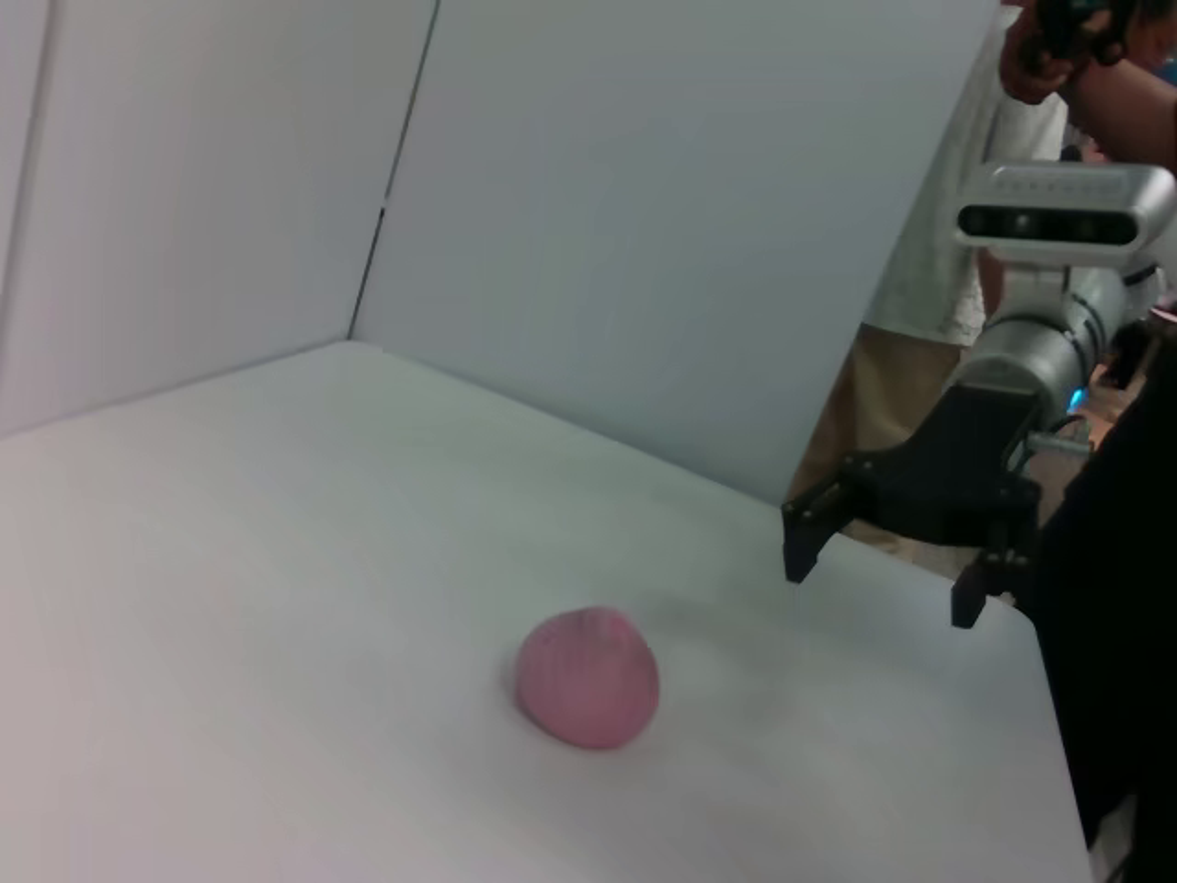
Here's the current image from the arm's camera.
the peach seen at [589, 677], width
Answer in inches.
2.5 in

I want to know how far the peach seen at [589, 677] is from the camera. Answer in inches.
18.6 in

